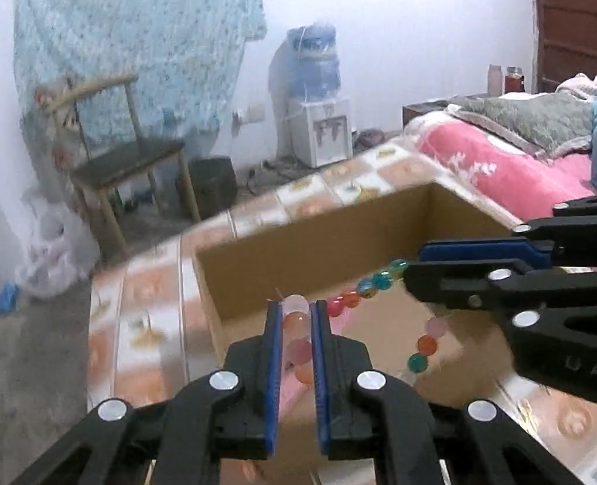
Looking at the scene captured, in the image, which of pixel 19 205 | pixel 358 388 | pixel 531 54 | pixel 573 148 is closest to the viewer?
pixel 358 388

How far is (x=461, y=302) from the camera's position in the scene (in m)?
0.12

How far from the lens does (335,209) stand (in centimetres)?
39.9

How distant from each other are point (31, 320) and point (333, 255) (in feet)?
4.36

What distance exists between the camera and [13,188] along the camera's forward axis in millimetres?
1222

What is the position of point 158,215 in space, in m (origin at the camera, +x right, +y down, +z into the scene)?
(-0.689, -0.129, 1.675)

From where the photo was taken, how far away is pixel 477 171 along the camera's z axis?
0.62m

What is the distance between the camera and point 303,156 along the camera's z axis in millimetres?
1962

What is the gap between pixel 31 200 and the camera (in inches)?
54.68

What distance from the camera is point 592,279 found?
79mm

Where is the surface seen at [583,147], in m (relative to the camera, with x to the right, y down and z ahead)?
(0.698, -0.221, 0.651)

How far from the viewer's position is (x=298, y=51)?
5.325 ft

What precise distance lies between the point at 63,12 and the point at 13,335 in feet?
4.95

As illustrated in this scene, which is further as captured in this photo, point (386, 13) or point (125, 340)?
point (386, 13)

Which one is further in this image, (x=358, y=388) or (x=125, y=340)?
(x=125, y=340)

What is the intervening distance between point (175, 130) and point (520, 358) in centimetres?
185.3

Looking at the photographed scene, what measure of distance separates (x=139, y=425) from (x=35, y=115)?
194.0 cm

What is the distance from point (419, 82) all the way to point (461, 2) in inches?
28.10

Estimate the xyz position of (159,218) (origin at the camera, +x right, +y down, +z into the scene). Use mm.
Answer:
(-676, -113, 1652)

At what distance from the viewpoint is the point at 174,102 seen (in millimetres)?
1693

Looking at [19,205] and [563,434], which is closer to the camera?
[563,434]

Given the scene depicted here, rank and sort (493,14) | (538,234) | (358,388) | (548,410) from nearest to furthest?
(358,388), (538,234), (548,410), (493,14)

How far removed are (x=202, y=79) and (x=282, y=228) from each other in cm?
160.7
